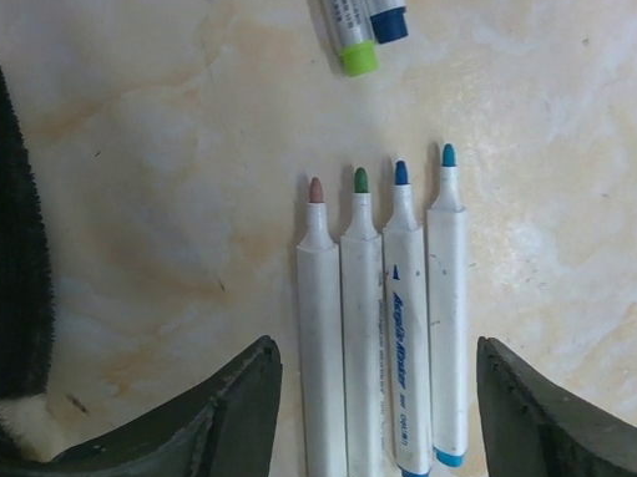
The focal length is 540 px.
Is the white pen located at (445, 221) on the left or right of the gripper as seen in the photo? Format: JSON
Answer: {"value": "right"}
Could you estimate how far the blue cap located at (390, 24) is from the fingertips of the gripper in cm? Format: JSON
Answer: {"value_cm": 9.0}
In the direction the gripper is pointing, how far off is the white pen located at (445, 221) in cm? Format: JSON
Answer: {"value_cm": 3.9}
